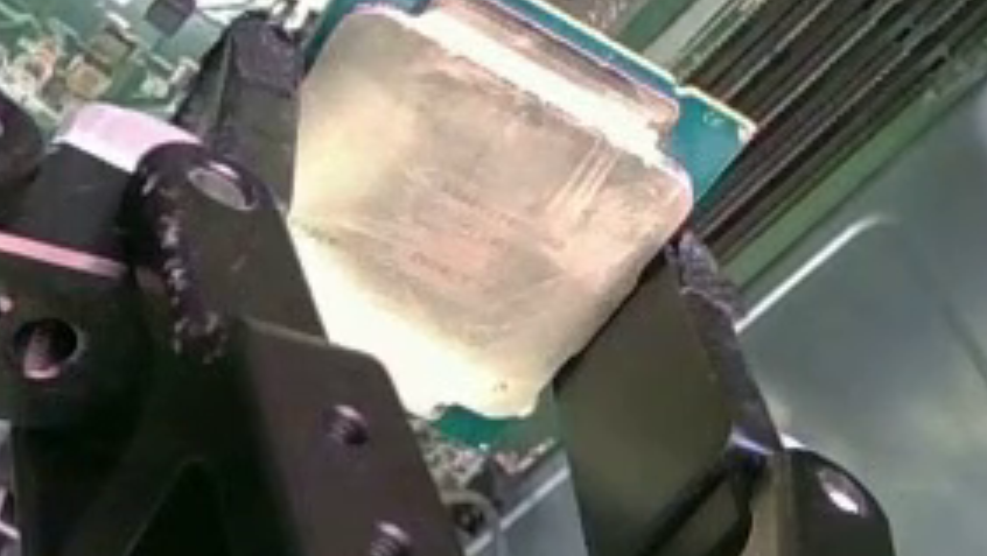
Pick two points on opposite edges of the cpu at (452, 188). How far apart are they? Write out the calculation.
Actual span ≈ 4.0 cm
Edges: (298, 96), (625, 292)
Apparent span = sqrt((625 - 298)^2 + (292 - 96)^2) = 381 px
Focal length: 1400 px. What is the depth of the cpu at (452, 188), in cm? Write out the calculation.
Distance from the camera = focal length * actual span / apparent span = 1400 * 4.0 / 381 = 14.7 cm
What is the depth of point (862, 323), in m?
0.272
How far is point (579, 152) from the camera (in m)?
0.142
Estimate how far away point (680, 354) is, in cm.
13.5
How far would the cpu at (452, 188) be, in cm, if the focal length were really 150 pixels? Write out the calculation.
Distance from the camera = focal length * actual span / apparent span = 150 * 4.0 / 381 = 1.6 cm
